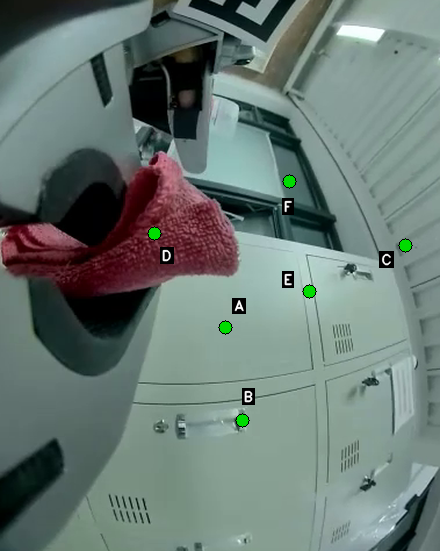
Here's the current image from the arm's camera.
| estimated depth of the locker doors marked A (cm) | 29.3 |
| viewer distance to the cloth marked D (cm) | 6.9 |
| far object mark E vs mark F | mark F |
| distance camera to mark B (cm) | 23.9 |
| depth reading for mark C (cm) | 103.1 |
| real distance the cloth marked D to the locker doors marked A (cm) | 25.0 |
